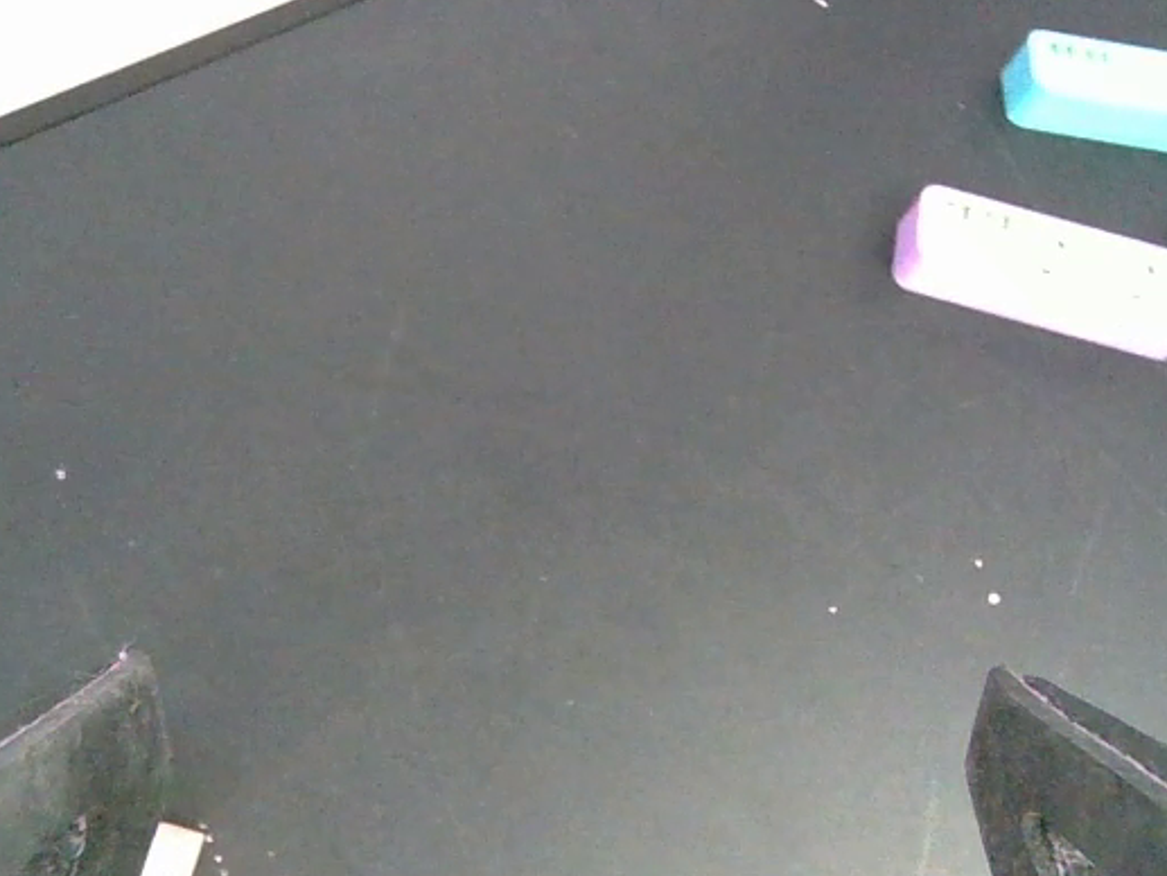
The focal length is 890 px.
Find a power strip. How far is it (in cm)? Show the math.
Location: (1075, 86)
Endpoints: (1135, 145), (1151, 51)
Size in the image = sqrt((1151 - 1135)^2 + (145 - 51)^2) = 95 px
Physical size: about 5.4 cm
Depth = focal length * physical size / size in the image = 890 * 5.4 / 95 = 50.6 cm
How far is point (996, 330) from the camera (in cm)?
47.4
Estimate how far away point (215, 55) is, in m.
0.49
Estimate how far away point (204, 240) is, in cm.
44.8
